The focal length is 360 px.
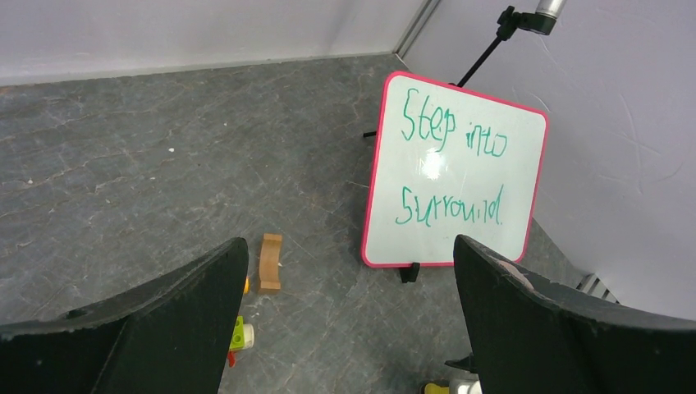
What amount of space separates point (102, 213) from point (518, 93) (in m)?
0.81

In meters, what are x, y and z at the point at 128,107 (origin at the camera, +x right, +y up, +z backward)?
(-0.326, 0.132, -0.510)

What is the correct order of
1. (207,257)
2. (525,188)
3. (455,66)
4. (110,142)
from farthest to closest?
1. (455,66)
2. (525,188)
3. (110,142)
4. (207,257)

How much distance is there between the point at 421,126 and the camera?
0.52 m

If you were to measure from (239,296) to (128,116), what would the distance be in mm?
485

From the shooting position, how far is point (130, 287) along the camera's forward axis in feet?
1.29

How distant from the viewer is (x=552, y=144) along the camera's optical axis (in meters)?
0.77

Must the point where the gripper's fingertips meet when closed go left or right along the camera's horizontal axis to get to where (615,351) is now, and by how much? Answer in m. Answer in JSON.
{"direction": "right", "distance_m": 0.043}

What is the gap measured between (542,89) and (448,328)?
1.789 ft

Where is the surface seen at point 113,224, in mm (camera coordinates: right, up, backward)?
(-286, -31, -419)

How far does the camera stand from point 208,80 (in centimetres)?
60.2

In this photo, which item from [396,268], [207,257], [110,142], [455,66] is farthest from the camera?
[455,66]

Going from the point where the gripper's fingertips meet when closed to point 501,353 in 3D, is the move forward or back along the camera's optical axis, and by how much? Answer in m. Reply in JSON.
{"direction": "back", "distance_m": 0.050}

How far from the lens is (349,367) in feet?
1.48

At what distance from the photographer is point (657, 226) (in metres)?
0.68

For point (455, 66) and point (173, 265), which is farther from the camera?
point (455, 66)

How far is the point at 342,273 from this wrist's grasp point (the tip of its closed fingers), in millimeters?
380

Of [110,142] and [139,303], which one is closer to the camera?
[139,303]

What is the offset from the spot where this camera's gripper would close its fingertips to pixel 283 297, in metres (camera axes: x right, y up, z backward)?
(-0.089, -0.111, -0.312)

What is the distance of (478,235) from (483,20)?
0.51 meters

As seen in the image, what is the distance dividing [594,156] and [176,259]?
781mm

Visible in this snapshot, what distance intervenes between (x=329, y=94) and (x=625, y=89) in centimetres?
55.8

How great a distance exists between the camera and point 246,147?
1.843 ft

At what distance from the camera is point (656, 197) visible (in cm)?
66.6

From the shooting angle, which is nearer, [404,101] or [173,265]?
[173,265]

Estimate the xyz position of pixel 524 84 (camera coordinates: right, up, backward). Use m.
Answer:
(0.376, 0.249, -0.777)

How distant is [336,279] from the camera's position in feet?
1.67
